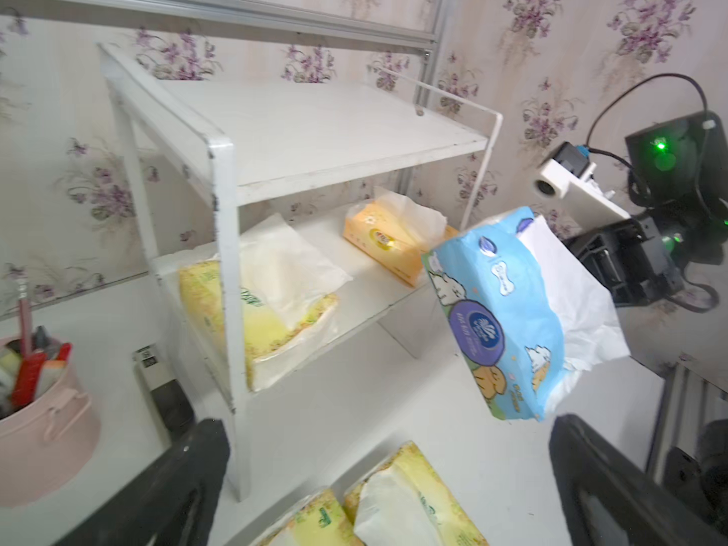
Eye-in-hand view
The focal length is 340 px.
> From which side should air be blown at the blue pack at (482, 268) to move it toward the photo's middle, right or left?
right
> If the camera pans steadily, which direction, left or right, makes the blue pack at (482, 268) drop out of view soonest?
left
